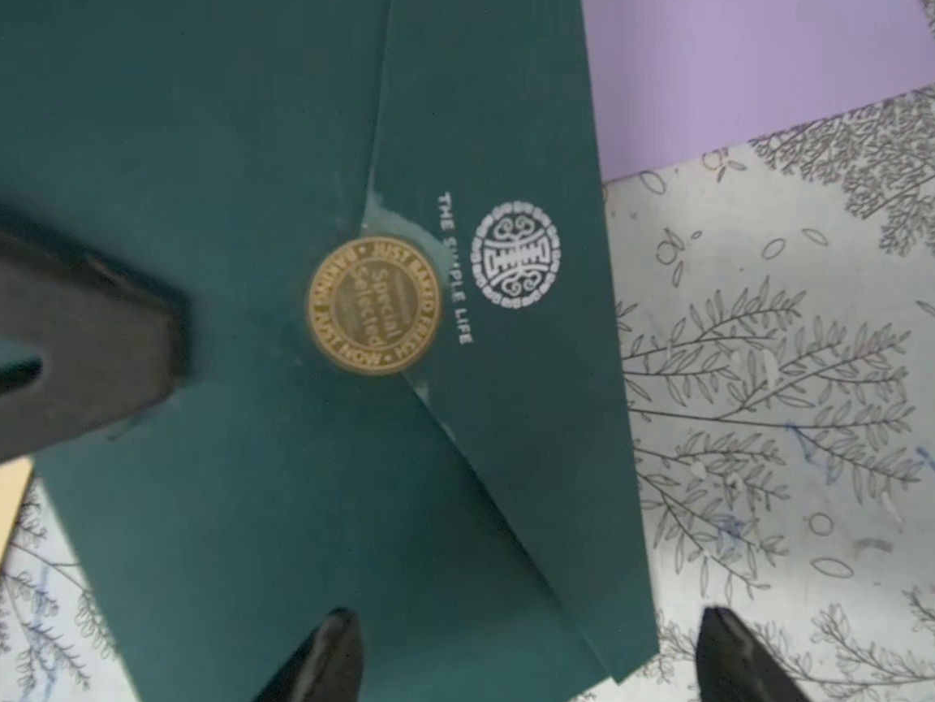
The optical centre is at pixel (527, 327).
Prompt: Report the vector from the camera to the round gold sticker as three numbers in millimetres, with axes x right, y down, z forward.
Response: -29, -4, 102

